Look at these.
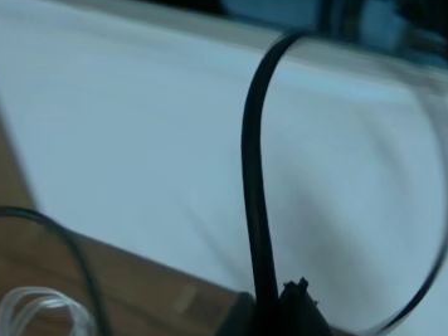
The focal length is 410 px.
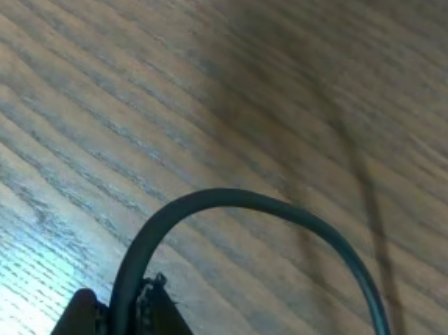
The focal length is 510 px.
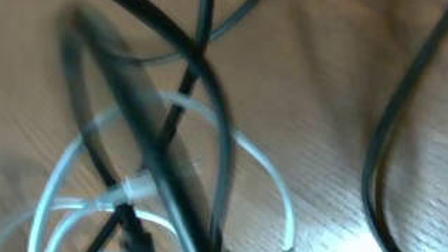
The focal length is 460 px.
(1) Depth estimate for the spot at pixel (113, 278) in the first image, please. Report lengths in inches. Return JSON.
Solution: {"estimate_in": 24.1}
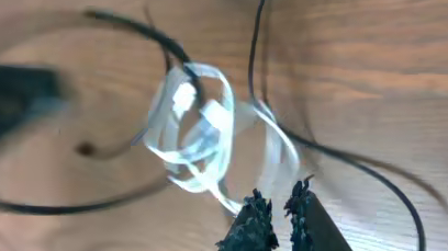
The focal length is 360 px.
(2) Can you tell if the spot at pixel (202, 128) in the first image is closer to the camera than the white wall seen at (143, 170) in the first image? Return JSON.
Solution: {"estimate": true}
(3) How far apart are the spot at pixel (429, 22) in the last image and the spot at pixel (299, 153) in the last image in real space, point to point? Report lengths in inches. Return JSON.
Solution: {"estimate_in": 6.4}
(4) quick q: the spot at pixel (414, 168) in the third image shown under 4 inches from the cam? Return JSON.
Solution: {"estimate": false}
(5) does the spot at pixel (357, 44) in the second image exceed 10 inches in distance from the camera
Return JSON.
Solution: {"estimate": false}
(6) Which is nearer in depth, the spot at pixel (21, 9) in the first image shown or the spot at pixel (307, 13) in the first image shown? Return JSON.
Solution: {"estimate": "spot at pixel (307, 13) in the first image shown"}
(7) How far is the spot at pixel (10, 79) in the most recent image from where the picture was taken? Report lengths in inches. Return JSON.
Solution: {"estimate_in": 6.4}
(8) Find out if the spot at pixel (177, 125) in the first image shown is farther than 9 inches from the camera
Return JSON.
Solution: {"estimate": true}
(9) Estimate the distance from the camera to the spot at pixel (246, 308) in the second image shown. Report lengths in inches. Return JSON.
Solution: {"estimate_in": 8.1}
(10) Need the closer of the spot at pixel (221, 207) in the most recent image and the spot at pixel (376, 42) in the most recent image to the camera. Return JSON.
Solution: {"estimate": "spot at pixel (376, 42) in the most recent image"}
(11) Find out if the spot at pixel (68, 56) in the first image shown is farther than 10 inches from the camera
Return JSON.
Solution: {"estimate": true}
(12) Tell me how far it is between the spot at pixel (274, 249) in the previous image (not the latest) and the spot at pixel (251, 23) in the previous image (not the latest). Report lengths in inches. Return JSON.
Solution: {"estimate_in": 4.7}
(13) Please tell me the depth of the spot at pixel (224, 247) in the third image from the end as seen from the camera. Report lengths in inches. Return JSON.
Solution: {"estimate_in": 8.0}
